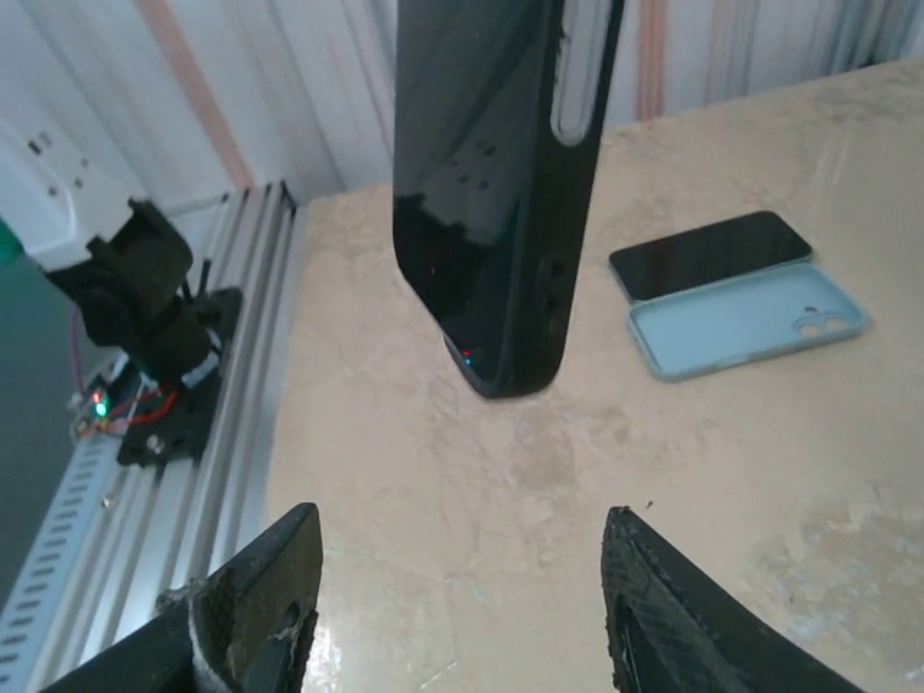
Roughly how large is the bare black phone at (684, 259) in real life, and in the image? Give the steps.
Physical span ≈ 14.9 cm
Opposite edges: (616, 277), (796, 232)
Apparent span = √((796 - 616)² + (277 - 232)²) = 186 px
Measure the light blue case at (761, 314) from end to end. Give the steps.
Physical span ≈ 15.4 cm
Opposite edges: (638, 345), (846, 294)
Apparent span = √((846 - 638)² + (345 - 294)²) = 214 px
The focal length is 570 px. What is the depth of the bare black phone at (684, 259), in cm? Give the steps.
Distance from the camera = focal length × physical span / apparent span = 570 × 14.9 / 186 = 45.7 cm
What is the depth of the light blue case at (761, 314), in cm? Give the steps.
Distance from the camera = focal length × physical span / apparent span = 570 × 15.4 / 214 = 41.0 cm
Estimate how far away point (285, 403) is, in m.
0.46
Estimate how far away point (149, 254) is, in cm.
42.0
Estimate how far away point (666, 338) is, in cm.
41.8
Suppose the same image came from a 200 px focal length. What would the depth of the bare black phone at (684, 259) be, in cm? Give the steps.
Distance from the camera = focal length × physical span / apparent span = 200 × 14.9 / 186 = 16.0 cm
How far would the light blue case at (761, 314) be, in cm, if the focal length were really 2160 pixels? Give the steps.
Distance from the camera = focal length × physical span / apparent span = 2160 × 15.4 / 214 = 155.4 cm
